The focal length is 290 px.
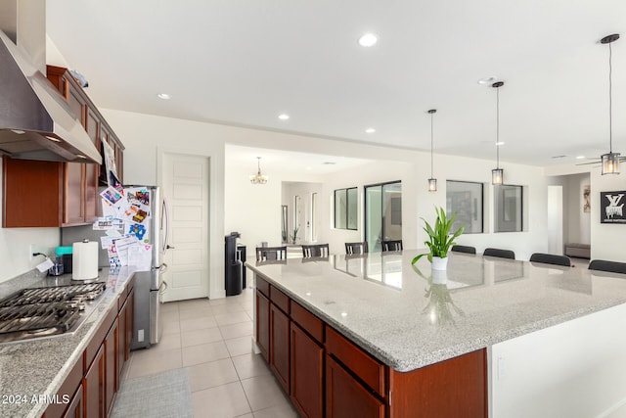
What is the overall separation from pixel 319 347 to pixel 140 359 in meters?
2.16

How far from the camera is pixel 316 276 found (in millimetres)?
2375

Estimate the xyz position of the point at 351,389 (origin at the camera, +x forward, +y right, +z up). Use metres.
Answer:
(1.33, 0.18, -0.83)

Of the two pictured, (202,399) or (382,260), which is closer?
(202,399)

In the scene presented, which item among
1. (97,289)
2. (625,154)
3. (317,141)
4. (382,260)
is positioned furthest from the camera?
(625,154)

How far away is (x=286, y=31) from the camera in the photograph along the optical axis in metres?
2.26

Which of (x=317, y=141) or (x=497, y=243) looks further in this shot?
(x=497, y=243)

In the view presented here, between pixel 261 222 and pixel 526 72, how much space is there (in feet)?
23.9

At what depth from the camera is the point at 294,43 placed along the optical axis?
2.41 metres

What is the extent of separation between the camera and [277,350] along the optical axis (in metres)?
2.29

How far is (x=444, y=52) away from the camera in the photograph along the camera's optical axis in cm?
252

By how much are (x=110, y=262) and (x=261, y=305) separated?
5.00 ft

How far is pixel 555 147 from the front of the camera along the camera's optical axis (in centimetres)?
607

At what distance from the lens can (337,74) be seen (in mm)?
2963

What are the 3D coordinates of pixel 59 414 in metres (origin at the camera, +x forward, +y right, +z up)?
(1.04, -0.92, -0.74)

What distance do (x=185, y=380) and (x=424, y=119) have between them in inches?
174

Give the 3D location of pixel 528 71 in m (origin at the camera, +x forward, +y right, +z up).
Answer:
(2.88, 2.15, 1.37)

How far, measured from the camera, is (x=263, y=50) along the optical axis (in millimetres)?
2527

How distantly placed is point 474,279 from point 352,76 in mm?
2238

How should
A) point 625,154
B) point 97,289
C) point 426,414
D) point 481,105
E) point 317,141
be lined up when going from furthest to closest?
point 625,154, point 317,141, point 481,105, point 97,289, point 426,414

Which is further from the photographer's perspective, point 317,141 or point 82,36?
point 317,141

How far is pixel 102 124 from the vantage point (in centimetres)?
283

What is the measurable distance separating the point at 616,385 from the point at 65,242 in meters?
4.57
